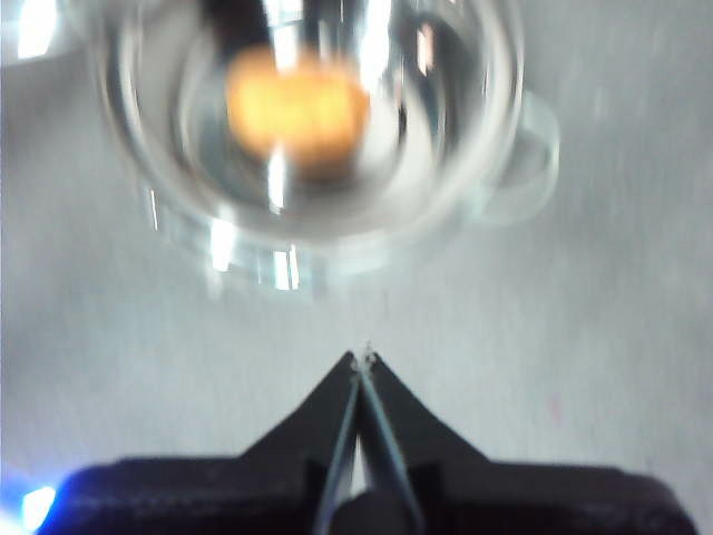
**What is the distance between the point at (430, 401) and the point at (490, 292), measured point to point in mm?**
It's about 100mm.

**How far does the camera sit from the point at (430, 401) in mm?**
Looks like 395mm.

**Which has the lower depth value, the point at (388, 395) or the point at (537, 351)?**
Looks like the point at (388, 395).

**How far does the camera sit from the point at (490, 292) in mm?**
Its depth is about 409mm.

**Which is more close to camera, the point at (322, 118) or the point at (71, 105)?**
That would be the point at (322, 118).

**Depth of the point at (534, 338) from the viewer in mm?**
Roughly 407mm from the viewpoint.

